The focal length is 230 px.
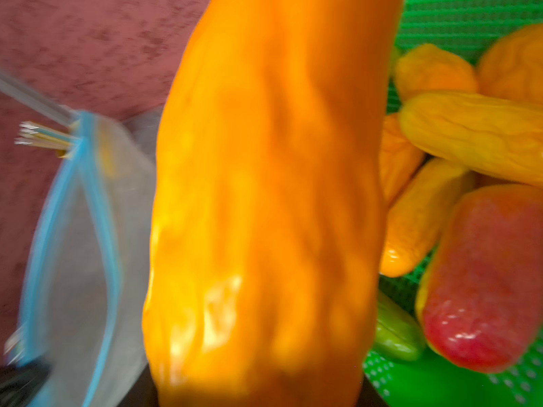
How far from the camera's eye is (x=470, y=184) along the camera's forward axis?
0.686 feet

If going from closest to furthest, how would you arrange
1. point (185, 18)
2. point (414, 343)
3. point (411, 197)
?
point (414, 343), point (411, 197), point (185, 18)

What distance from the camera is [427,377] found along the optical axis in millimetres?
184

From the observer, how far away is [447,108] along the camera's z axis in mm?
188

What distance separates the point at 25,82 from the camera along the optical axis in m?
0.555

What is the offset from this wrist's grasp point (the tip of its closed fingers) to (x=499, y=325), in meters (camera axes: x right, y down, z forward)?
(0.137, 0.017, 0.048)

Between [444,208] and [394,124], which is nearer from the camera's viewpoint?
[444,208]

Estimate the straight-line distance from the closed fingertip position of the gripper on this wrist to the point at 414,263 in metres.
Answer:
0.180

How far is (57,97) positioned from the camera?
0.604 metres

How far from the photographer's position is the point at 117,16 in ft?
1.297

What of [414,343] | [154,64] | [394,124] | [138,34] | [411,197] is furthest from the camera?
[154,64]

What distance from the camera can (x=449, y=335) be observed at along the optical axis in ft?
0.490

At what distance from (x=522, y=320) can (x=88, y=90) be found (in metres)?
0.844

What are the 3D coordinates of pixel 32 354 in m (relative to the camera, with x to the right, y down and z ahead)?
(-0.149, 0.088, 0.131)

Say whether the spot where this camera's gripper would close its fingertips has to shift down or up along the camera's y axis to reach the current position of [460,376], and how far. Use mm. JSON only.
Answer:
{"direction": "down", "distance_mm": 71}

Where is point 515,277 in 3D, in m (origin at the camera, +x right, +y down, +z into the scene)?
(0.142, 0.040, 0.146)

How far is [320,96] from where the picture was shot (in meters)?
0.051

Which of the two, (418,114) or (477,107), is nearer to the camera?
(477,107)

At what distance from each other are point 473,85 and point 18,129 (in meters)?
0.917

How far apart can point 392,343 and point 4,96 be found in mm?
923

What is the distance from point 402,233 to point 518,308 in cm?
8.3

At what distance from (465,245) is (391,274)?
0.078 metres

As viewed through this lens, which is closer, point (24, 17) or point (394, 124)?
point (394, 124)

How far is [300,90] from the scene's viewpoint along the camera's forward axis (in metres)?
0.050

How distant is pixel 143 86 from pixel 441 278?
0.672 m

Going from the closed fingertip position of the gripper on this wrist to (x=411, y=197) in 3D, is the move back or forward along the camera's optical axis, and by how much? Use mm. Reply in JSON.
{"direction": "forward", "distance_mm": 119}

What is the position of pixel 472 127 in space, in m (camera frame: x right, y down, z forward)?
(0.145, -0.052, 0.177)
